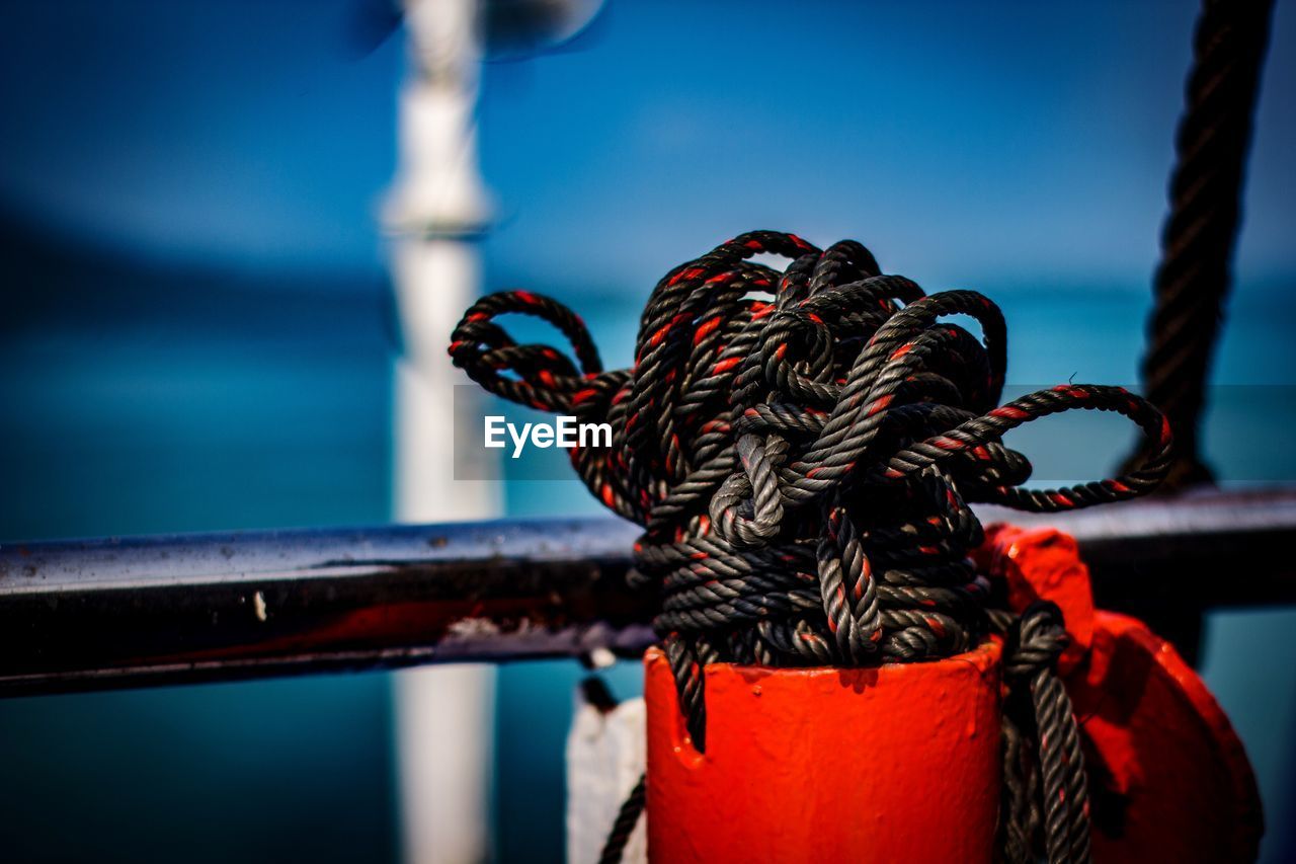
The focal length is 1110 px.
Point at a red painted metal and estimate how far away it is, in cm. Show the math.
Pixel: (947, 744)
Endpoints: (651, 771), (1231, 729)
Size in the image = √((1231 - 651)² + (771 - 729)²) = 582 px
Actual size ≈ 23.8 cm
Depth = focal length × actual size / size in the image = 1110 × 23.8 / 582 = 45.4 cm
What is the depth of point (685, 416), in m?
0.473
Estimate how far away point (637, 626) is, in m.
0.646
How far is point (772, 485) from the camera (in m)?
0.424
